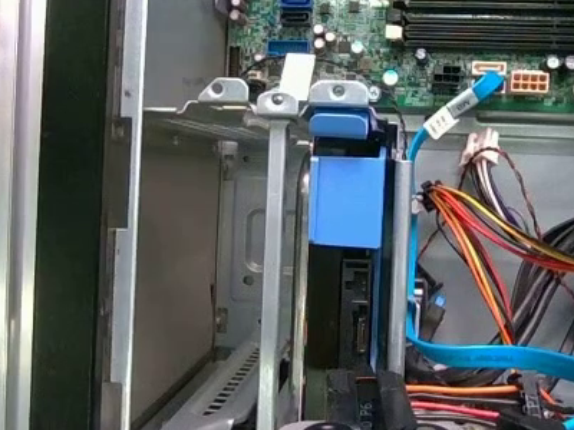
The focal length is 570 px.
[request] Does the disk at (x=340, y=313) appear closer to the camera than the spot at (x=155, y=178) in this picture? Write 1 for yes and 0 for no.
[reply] 1
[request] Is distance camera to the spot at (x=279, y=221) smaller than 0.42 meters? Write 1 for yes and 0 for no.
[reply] 1
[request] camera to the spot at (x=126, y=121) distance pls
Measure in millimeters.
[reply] approximately 164 millimeters
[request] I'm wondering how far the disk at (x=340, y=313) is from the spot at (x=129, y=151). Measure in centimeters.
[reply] approximately 7.8 centimeters
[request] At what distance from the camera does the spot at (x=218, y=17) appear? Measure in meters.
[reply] approximately 0.296 meters
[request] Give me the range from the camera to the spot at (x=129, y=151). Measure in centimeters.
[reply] approximately 16.7 centimeters
